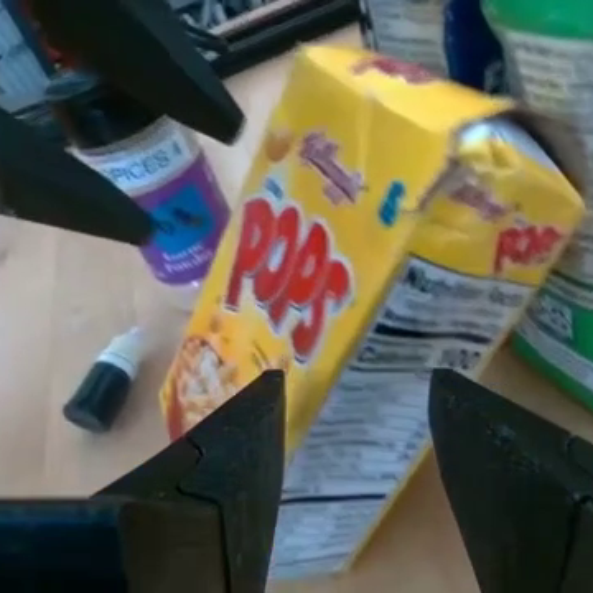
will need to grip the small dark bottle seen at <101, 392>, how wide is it around 1.9 centimeters
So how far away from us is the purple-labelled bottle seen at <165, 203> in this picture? around 21.4 centimeters
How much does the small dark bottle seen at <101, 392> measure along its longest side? around 5.0 centimeters
